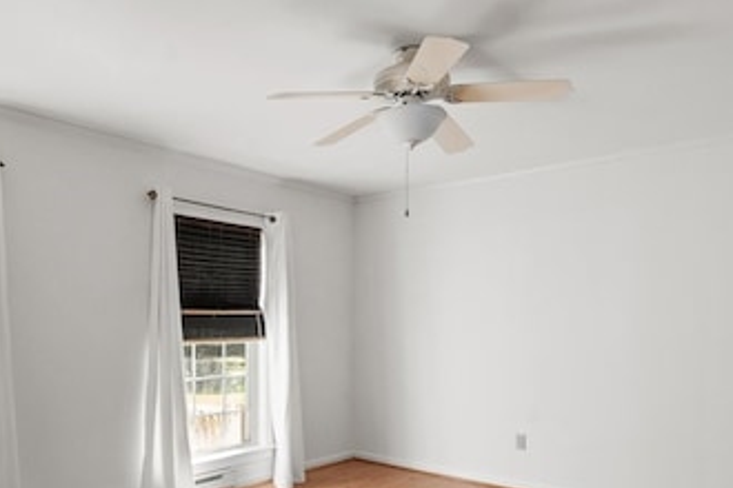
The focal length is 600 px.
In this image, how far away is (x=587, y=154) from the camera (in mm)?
4672

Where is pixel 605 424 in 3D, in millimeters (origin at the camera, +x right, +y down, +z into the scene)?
(1740, 1361, 4534)

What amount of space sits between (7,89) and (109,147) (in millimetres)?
858

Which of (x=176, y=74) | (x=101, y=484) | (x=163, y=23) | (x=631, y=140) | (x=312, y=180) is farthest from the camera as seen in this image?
(x=312, y=180)

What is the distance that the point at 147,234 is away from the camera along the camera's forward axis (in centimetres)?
412

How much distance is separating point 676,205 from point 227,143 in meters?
3.10

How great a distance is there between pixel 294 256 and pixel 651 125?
9.09ft

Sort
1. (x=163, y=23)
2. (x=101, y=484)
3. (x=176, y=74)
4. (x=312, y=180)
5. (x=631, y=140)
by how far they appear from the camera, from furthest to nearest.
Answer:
(x=312, y=180) > (x=631, y=140) > (x=101, y=484) > (x=176, y=74) > (x=163, y=23)

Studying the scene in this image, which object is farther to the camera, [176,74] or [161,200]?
[161,200]

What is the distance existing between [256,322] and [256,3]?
2.98 metres

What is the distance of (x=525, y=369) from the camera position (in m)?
4.93

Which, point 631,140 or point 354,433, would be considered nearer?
point 631,140

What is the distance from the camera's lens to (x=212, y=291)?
4.57m

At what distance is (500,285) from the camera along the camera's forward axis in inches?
202

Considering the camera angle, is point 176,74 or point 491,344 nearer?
point 176,74

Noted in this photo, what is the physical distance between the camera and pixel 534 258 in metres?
5.01

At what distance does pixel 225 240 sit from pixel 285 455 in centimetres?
179

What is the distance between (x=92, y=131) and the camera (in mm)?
3868

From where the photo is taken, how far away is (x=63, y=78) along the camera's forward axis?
120 inches

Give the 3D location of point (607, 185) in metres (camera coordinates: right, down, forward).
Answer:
(1.73, -0.39, 4.74)

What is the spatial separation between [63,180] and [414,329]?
3.20m

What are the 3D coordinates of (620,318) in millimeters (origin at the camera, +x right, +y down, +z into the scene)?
(1816, 573, 4575)

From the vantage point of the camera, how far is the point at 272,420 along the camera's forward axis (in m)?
4.88
